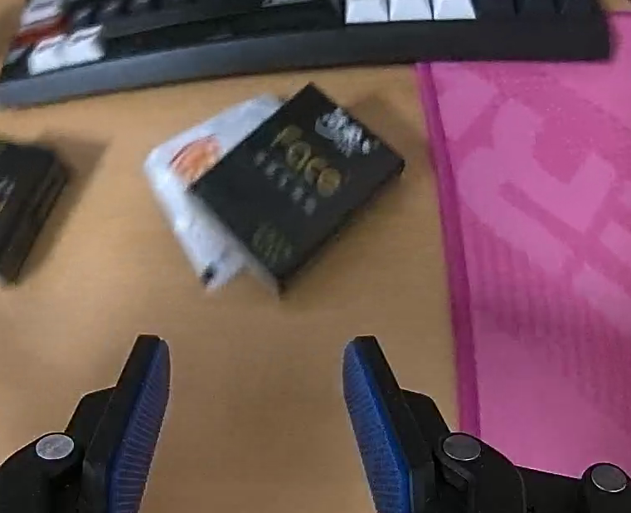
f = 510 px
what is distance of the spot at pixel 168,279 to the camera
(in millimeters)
187 mm
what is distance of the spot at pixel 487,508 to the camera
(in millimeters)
67 mm
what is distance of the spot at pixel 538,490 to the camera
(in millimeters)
77 mm
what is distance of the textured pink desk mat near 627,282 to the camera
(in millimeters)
157 mm
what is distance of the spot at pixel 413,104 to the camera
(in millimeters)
204 mm
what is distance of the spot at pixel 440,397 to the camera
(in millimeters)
156 mm
